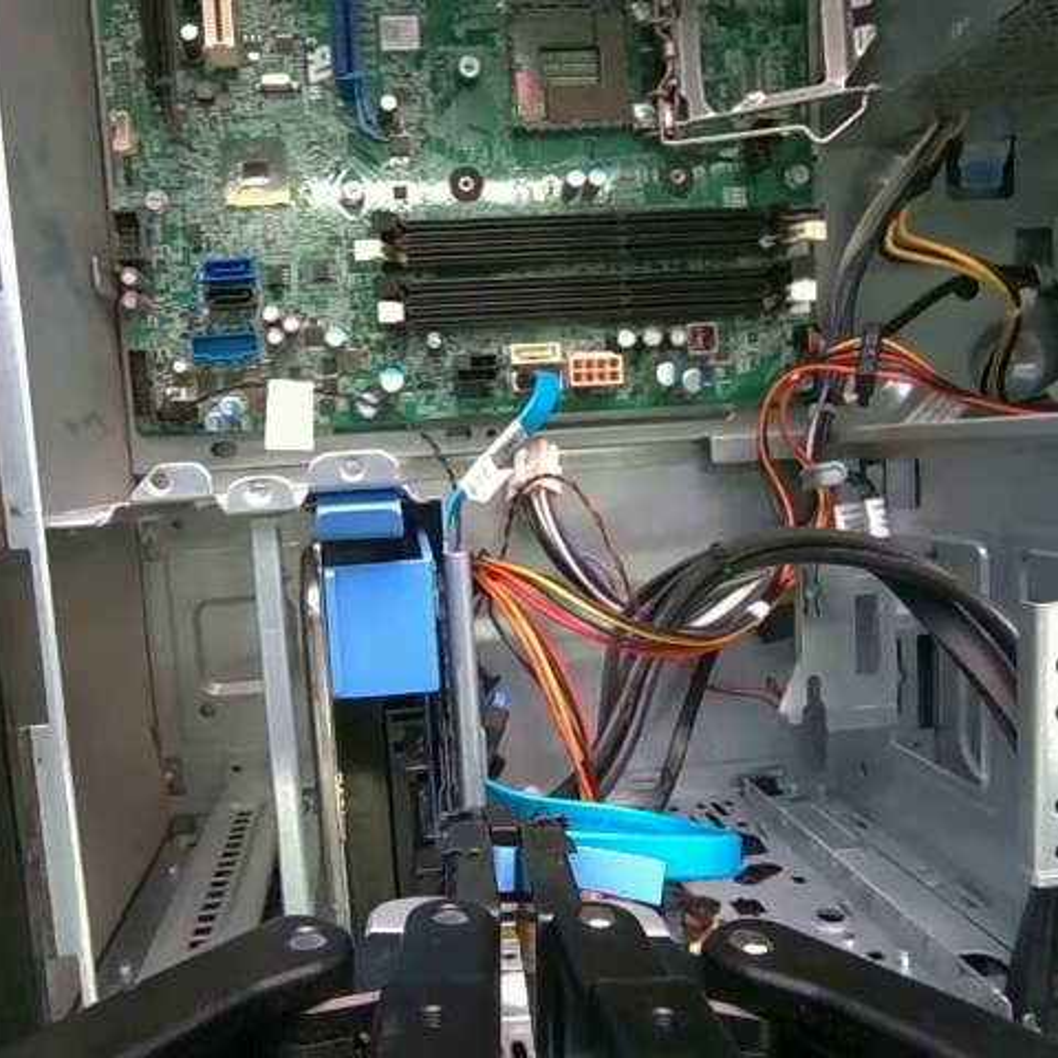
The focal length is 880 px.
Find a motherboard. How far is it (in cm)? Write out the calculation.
Position in the image: (404, 208)
Opposite edges: (113, 217), (810, 217)
Size in pixels = 810 - 113 = 697 px
True size ~ 23.9 cm
Depth = focal length * true size / size in pixels = 880 * 23.9 / 697 = 30.2 cm
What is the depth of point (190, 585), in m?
0.323
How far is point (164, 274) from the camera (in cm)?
29.9
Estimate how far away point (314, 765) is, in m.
0.179
